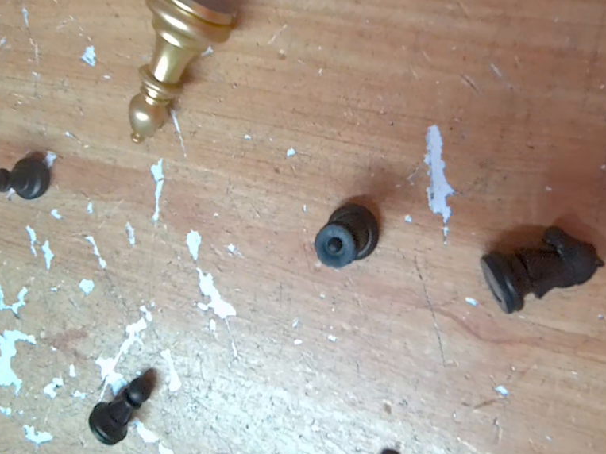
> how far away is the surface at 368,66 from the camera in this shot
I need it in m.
0.175 m.
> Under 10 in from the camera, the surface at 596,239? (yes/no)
Yes.
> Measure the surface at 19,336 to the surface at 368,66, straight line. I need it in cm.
17.8 cm.
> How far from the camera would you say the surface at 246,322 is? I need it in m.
0.199 m.
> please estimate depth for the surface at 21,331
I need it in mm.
231 mm.
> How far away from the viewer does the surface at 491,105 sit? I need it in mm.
164 mm.
